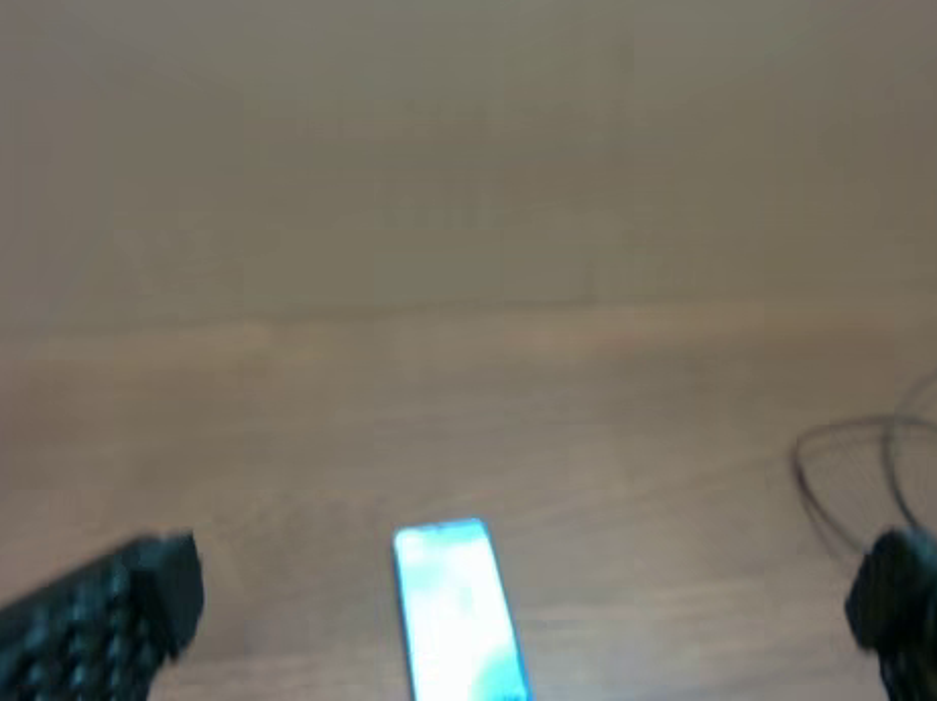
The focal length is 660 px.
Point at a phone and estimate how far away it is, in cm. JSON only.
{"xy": [460, 639], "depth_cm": 45.6}
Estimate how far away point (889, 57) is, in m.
0.702
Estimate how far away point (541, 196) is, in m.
0.708
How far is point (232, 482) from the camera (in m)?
0.554
